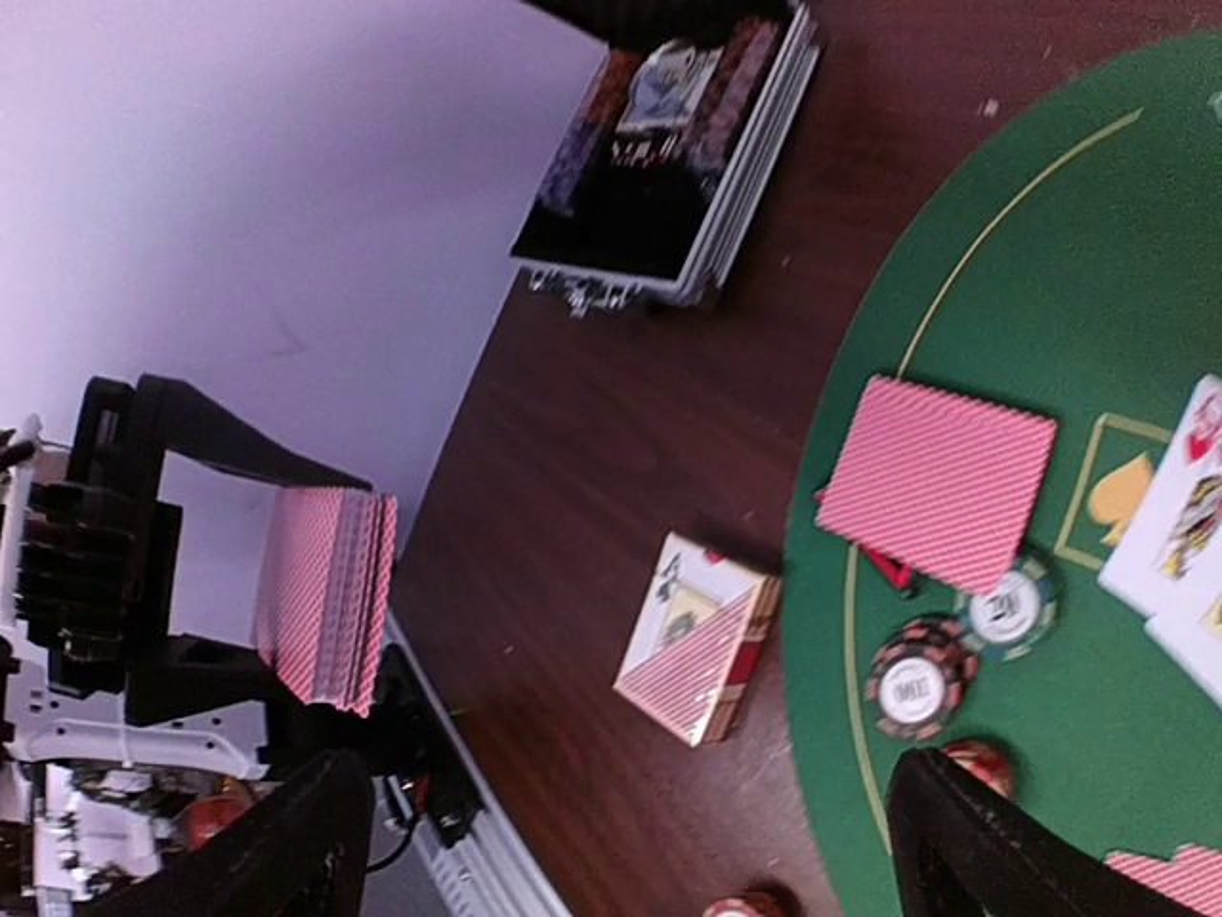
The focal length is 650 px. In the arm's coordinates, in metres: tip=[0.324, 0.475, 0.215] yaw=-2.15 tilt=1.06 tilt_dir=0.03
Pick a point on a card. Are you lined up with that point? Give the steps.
Card: pixel (1165, 564)
Spot straight below the gripper: (980, 714)
Error right in the picture ≈ 0.082 m
Error up in the picture ≈ 0.042 m
Picture right, in the arm's axes = (cos(yaw), sin(yaw)) = (cos(-2.15), sin(-2.15)) = (-0.547, -0.837)
Picture up, in the arm's axes = (-sin(yaw), cos(yaw)) = (0.837, -0.547)
Move = error right × picture right + error up × picture up = 0.082 × (-0.547, -0.837) + 0.042 × (0.837, -0.547) = (-0.010, -0.092) m
Goal = tip + move = (0.324, 0.475) + (-0.010, -0.092) = (0.314, 0.383) m
Length of the move = √((-0.010)² + (-0.092)²) = 0.093 m
Lined up (within 0.02 m)? 0.093 ≥ 0.02, so no
